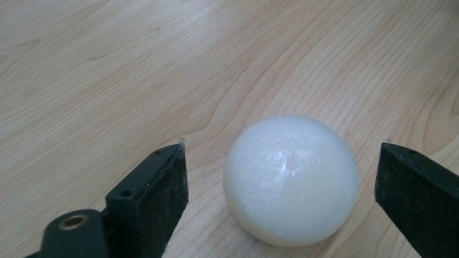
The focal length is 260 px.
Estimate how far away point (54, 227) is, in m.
0.061
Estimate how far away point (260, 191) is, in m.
0.115
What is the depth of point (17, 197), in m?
0.153
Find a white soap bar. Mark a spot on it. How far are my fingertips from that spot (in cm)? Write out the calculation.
Where the fingertips would meet: at (277, 161), depth ≈ 11.4 cm
White soap bar: at (291, 180), depth ≈ 11.7 cm
Forward = object depth − fingertip depth = 11.7 − 11.4 = 0.3 cm
Right of the fingertips ≈ 0.7 cm
Down from the fingertips ≈ 0.9 cm
Total distance = √(forward² + right² + down²) = √(0.3² + 0.7² + 0.9²) = 1.2 cm
